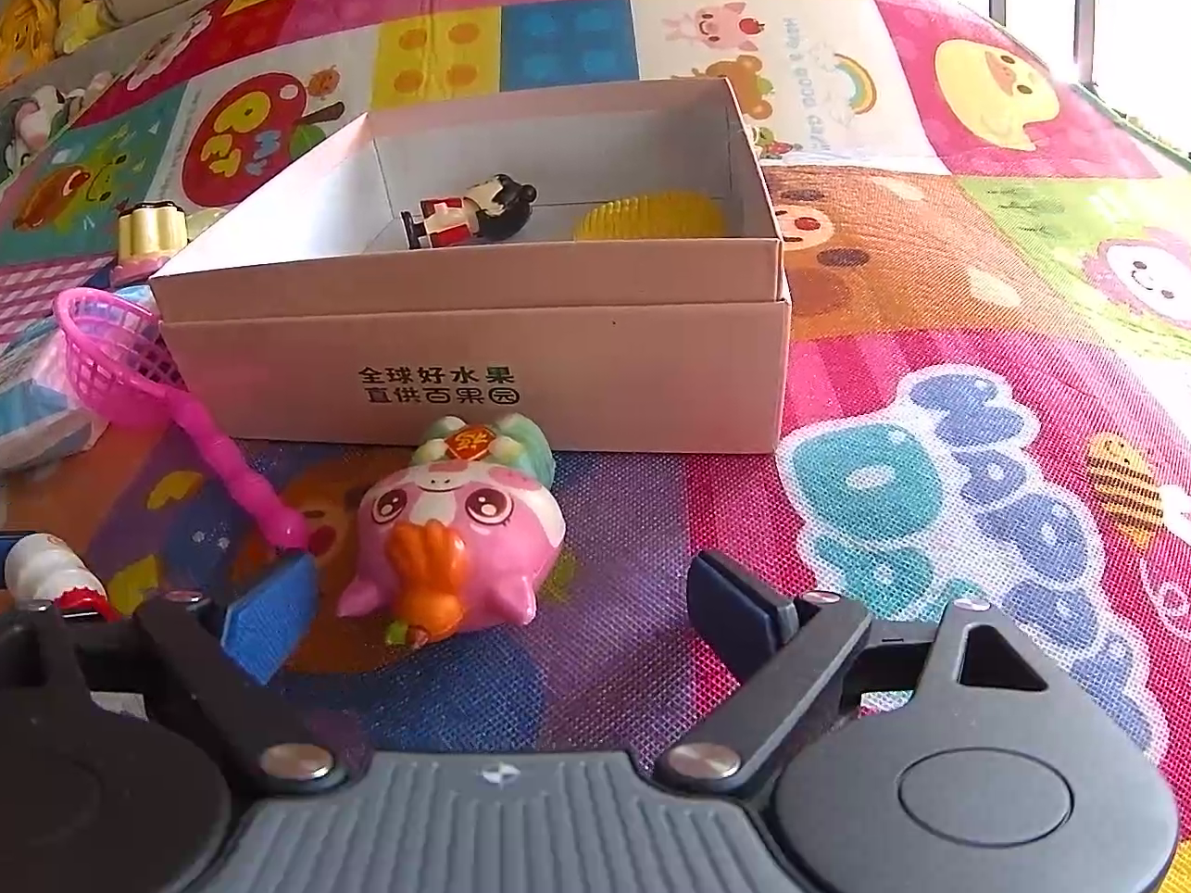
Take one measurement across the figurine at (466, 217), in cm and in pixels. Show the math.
True size ≈ 6.6 cm
Edge pixels: (407, 237), (537, 194)
Apparent size = √((537 - 407)² + (237 - 194)²) = 137 px
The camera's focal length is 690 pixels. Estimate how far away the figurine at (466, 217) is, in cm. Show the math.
Depth = focal length × true size / apparent size = 690 × 6.6 / 137 = 33.2 cm
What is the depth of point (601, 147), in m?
0.33
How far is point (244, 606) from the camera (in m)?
0.10
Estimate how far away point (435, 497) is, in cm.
15.3
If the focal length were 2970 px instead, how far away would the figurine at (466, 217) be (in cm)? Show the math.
Depth = focal length × true size / apparent size = 2970 × 6.6 / 137 = 143.1 cm
